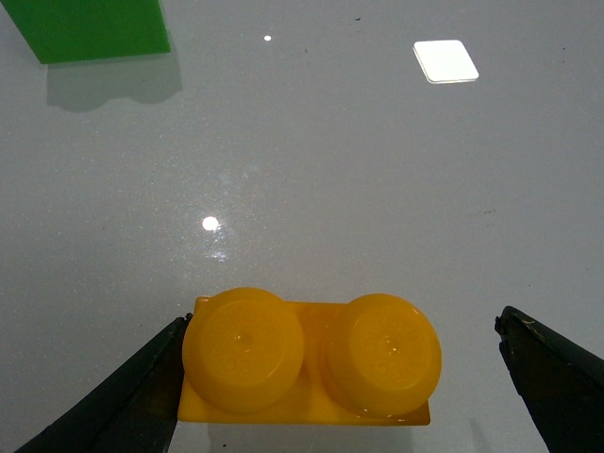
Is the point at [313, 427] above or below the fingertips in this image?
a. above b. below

b. below

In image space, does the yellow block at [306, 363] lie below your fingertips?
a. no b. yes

b. yes

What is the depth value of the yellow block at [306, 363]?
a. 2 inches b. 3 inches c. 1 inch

b. 3 inches

